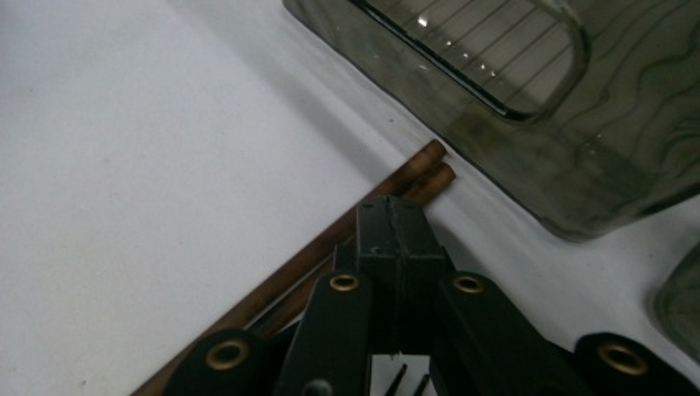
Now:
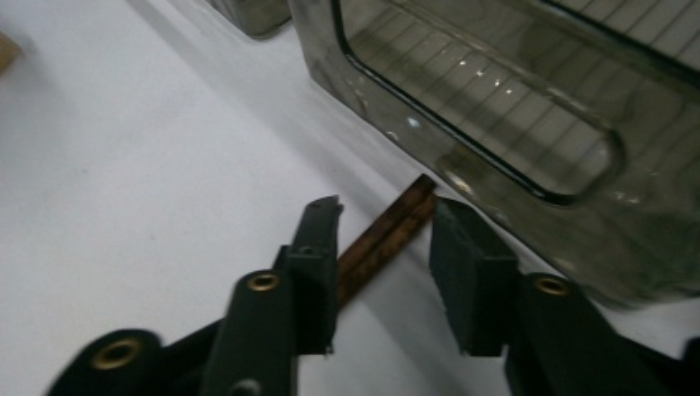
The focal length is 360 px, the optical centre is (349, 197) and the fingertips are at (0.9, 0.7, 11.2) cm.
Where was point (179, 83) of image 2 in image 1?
[141, 4]
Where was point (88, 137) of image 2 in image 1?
[37, 55]
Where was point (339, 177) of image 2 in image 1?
[307, 108]
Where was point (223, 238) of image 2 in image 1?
[183, 163]
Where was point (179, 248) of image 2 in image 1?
[135, 172]
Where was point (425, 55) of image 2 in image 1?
out of view
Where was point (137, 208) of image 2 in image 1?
[91, 131]
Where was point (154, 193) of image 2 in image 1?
[110, 116]
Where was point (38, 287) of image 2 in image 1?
out of view
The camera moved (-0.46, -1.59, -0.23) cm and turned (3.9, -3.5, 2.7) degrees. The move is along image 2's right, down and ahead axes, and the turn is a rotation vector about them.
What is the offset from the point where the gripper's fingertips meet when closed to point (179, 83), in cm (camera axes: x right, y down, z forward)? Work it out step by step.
Match in image 1: (141, 4)
Lens distortion: small
With the camera's turn undone = (141, 4) rotated by (-3.9, 3.5, -2.7) degrees = (168, 49)
Shift in y = 49 - 83 = -34 px
Pixels from centre = 49 - 197 = -148 px
Depth = (focal length * move down - pixels from centre * move ahead) / shift = (360 * (-1.59) - (-148) * (-0.23)) / (-34) = (-572.4 - 34.04) / (-34) = -606.44 / (-34) = 17.8 cm
Right of the camera = (x - centre x) * depth / focal length = (179 - 349) * 17.8 / 360 = -8.4 cm
Down from the camera = (y - centre y) * depth / focal length = (83 - 197) * 17.8 / 360 = -5.6 cm
From the fingertips = (right, down, depth) - fingertips = (-8.4, -5.6, 17.8) - (0.9, 0.7, 11.2) = (-9.3, -6.3, 6.6) cm
If I closed now, would that point be between the fingertips? no
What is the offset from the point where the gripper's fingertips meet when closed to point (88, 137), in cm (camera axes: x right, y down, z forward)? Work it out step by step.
Match in image 1: (37, 55)
Lens distortion: small
With the camera's turn undone = (37, 55) rotated by (-3.9, 3.5, -2.7) degrees = (75, 102)
Shift in y = 102 - 137 = -35 px
Pixels from centre = 102 - 197 = -95 px
Depth = (focal length * move down - pixels from centre * move ahead) / shift = (360 * (-1.59) - (-95) * (-0.23)) / (-35) = (-572.4 - 21.85) / (-35) = -594.25 / (-35) = 17.0 cm
Right of the camera ≈ -12.5 cm
Down from the camera ≈ -2.9 cm
From the fingertips = (right, down, depth) - fingertips = (-12.5, -2.9, 17.0) - (0.9, 0.7, 11.2) = (-13.4, -3.6, 5.8) cm
If I closed now, would that point be between the fingertips? no
